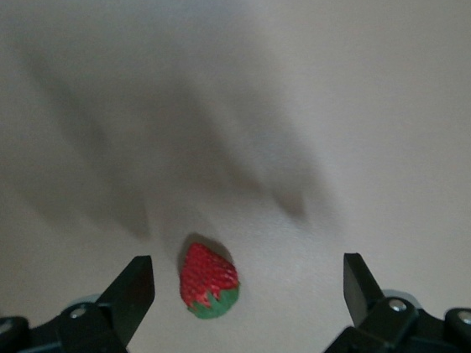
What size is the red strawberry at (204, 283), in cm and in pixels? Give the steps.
True span ≈ 3.2 cm
Edge pixels: (182, 269), (233, 302)
Span in the image = √((233 − 182)² + (302 − 269)²) = 61 px
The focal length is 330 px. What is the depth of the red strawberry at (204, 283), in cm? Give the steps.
Depth = focal length × true span / span in the image = 330 × 3.2 / 61 = 17.3 cm
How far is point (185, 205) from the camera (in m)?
0.177
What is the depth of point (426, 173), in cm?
19.6
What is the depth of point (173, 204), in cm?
17.5
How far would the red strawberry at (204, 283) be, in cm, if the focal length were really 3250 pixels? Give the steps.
Depth = focal length × true span / span in the image = 3250 × 3.2 / 61 = 170.5 cm
